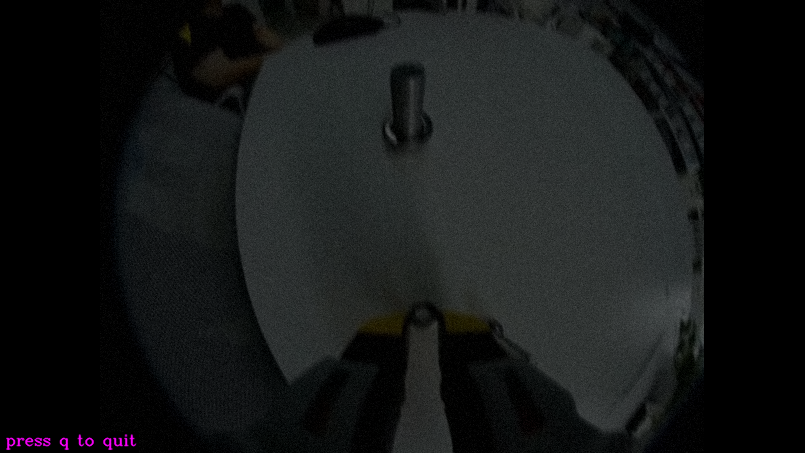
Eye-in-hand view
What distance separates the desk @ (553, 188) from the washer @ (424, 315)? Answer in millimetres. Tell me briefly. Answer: Estimated: 151 mm.
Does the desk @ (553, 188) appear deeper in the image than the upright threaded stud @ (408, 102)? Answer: yes
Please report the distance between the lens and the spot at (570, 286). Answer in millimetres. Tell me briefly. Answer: 128 mm from the camera.
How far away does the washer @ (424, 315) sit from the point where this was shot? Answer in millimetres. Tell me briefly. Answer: Close to 121 mm.
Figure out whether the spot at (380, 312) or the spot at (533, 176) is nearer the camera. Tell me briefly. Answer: It's the spot at (380, 312).
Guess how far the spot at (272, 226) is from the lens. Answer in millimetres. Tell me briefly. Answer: Around 133 mm.
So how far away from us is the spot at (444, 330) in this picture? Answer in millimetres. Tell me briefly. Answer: That's 87 mm.
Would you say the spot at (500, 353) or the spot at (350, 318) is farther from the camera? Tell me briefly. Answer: The spot at (350, 318), it's more distant.
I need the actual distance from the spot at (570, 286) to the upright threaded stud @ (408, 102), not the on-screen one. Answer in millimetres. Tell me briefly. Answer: I'd say 190 mm.
